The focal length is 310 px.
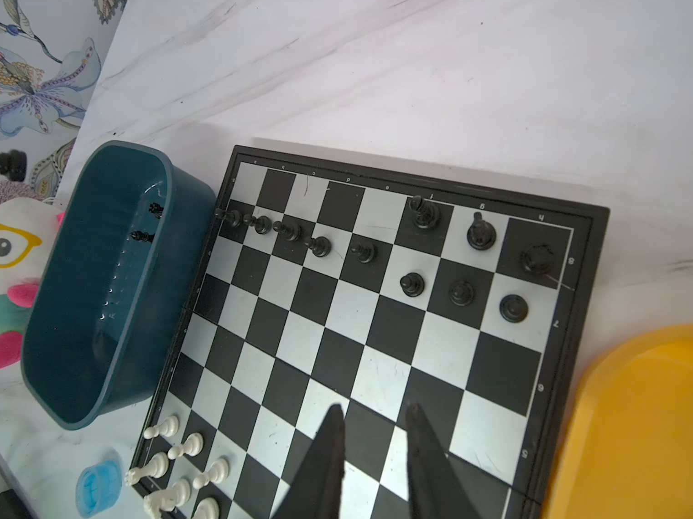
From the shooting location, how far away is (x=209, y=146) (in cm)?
36.7

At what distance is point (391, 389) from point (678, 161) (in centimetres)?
22.3

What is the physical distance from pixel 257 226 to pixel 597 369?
24.5 cm

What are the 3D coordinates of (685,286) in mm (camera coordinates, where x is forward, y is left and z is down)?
(158, -192, 14)

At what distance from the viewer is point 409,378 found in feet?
0.670

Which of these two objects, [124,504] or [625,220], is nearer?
[625,220]

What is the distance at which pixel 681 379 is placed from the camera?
152mm

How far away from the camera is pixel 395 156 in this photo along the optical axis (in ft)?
0.836

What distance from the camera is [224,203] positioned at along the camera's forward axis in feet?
1.023

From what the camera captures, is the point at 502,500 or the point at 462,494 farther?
the point at 502,500

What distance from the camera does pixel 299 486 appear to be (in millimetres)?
66

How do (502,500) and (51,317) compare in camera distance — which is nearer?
(502,500)

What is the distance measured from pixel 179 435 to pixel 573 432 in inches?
11.98

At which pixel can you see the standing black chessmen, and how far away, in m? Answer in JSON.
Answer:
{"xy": [424, 211], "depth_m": 0.194}

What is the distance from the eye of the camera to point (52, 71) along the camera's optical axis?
0.522m

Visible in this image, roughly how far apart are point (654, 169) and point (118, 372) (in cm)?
42.2

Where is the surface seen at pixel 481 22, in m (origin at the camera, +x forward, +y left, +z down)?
(0.236, -0.112, -0.184)

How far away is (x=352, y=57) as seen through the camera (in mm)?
291
